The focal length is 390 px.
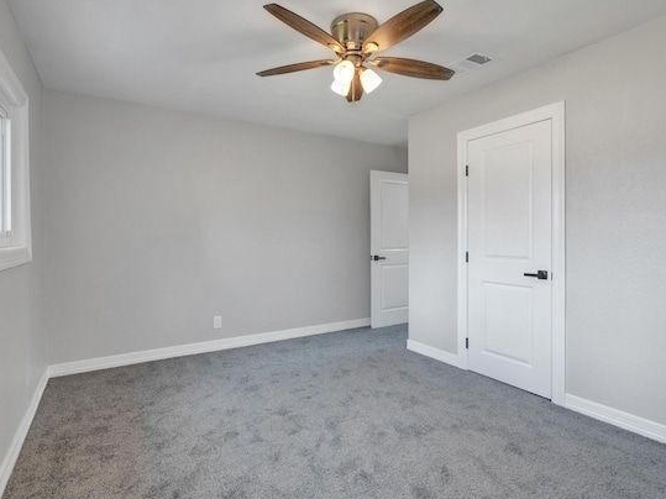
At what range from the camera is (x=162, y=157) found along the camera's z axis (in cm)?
374

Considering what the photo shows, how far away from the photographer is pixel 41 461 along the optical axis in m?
2.07

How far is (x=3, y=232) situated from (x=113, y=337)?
63.1 inches

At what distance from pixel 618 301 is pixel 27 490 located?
3351mm

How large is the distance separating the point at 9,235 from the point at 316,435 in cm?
219

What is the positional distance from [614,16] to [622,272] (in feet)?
4.88

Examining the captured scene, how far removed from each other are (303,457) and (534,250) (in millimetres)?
2137

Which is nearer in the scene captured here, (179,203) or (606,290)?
(606,290)

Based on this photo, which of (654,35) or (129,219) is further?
(129,219)

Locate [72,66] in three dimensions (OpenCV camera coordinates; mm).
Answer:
(-1895, -1334, 2822)

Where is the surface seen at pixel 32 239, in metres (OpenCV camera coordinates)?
(-2.09, -0.07, 2.71)

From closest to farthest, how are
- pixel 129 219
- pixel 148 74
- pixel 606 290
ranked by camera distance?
pixel 606 290, pixel 148 74, pixel 129 219

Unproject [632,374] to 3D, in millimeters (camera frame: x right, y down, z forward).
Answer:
(1815, 761, 2394)

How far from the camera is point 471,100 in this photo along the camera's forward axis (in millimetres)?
3343

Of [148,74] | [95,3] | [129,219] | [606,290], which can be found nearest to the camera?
[95,3]

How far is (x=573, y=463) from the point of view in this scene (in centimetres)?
205

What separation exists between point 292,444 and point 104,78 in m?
3.00

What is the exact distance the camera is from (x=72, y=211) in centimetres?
337

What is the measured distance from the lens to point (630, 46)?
7.73 feet

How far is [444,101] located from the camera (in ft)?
11.6

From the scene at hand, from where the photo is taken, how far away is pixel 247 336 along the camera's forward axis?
424cm

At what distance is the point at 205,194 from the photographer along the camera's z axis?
3960 millimetres

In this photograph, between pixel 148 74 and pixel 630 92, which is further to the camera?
pixel 148 74
